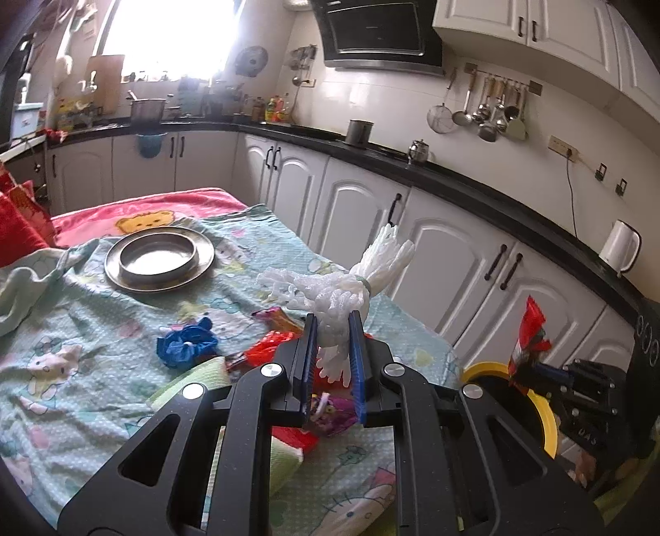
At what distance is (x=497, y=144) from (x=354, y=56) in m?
1.044

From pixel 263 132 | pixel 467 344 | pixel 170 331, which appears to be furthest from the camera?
pixel 263 132

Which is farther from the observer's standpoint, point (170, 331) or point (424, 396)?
point (170, 331)

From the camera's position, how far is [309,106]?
1722 mm

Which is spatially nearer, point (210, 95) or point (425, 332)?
point (425, 332)

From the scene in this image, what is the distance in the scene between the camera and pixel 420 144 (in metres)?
1.126

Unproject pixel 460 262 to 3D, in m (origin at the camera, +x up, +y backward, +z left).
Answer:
(-0.001, -0.748, -0.424)

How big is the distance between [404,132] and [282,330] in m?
1.393

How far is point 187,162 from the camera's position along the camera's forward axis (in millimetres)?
1289

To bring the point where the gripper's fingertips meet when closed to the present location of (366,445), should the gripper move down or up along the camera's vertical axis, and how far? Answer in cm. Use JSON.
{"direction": "down", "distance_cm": 14.5}

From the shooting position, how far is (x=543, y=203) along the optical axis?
0.875 m

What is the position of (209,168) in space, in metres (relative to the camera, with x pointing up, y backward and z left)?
(0.607, -1.420, 0.772)

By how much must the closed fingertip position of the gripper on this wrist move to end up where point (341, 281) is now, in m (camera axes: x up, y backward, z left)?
(0.024, -0.020, -0.007)

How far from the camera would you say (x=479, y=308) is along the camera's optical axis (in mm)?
728

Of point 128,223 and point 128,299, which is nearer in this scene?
point 128,299

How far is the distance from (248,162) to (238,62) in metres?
1.068

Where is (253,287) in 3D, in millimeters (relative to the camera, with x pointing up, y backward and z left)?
(-38, -371, 116)

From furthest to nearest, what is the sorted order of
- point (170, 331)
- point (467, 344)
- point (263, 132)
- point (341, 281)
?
point (263, 132)
point (467, 344)
point (170, 331)
point (341, 281)

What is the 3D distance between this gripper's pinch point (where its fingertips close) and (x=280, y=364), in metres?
0.046

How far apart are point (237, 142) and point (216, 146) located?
15.3cm

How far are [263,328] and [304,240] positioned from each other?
3.119 ft

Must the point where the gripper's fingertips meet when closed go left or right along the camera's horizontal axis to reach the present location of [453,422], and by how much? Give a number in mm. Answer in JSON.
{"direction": "right", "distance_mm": 41}

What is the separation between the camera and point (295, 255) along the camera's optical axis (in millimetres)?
479

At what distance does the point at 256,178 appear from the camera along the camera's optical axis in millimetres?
1411

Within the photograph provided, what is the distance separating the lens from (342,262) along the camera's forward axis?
1.106 meters

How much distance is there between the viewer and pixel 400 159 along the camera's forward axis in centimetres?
116.5

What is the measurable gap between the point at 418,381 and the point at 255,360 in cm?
19.6
